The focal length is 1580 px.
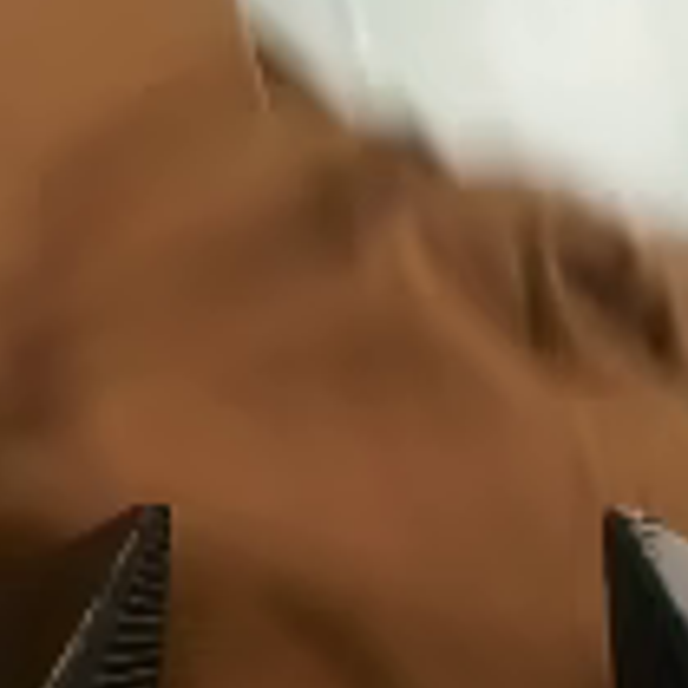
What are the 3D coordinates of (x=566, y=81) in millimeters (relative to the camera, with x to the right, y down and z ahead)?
(55, -65, 388)

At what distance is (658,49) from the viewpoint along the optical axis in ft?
1.287

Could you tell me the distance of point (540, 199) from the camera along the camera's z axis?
0.376 m

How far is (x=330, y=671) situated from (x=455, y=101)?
0.144 metres

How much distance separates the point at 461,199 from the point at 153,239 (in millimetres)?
75

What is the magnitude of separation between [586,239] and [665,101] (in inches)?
1.74

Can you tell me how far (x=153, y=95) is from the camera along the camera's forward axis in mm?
358

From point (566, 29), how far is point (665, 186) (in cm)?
4.8

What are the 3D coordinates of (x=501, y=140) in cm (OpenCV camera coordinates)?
(3.8, -5.0, 38.3)

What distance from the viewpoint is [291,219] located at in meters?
0.354

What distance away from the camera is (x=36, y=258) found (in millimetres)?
349

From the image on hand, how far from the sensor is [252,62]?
0.369 metres

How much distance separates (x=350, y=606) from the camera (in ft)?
1.067

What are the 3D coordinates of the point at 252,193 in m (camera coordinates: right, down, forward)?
(-0.021, -0.034, 0.354)

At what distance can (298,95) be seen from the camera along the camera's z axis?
1.256ft

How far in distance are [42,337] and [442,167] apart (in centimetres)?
10.3

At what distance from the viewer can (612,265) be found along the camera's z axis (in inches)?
14.61

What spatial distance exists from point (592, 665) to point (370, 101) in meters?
0.146
